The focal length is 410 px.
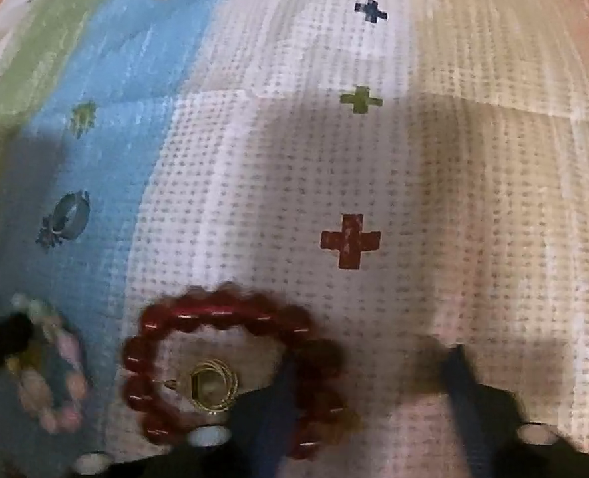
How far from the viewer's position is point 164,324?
5.24 inches

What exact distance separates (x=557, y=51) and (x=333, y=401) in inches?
7.19

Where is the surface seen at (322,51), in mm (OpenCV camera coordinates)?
(9, -83, 169)

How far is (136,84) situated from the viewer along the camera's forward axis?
0.617ft

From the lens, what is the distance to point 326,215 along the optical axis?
0.460 feet

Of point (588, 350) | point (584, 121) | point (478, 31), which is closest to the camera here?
point (588, 350)

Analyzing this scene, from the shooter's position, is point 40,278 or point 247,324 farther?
point 40,278

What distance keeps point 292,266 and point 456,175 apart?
0.215ft

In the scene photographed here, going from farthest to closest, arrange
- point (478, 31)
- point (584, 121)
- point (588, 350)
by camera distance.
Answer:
1. point (478, 31)
2. point (584, 121)
3. point (588, 350)

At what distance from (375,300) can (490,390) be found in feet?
0.159

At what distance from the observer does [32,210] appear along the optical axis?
6.97 inches

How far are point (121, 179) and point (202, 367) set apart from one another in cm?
9.0

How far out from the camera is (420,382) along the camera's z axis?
0.372 ft

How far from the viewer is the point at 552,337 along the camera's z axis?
0.359ft

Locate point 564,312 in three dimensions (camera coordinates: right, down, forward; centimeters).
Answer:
(8.7, 2.4, 11.1)

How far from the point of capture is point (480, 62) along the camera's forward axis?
6.03 inches

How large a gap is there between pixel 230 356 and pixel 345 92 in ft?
0.357

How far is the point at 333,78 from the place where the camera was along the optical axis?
16.2 centimetres

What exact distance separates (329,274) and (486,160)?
71mm

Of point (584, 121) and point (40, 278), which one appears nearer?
point (584, 121)

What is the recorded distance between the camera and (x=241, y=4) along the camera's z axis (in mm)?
194

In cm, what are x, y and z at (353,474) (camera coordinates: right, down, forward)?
(1.5, 7.0, 10.7)
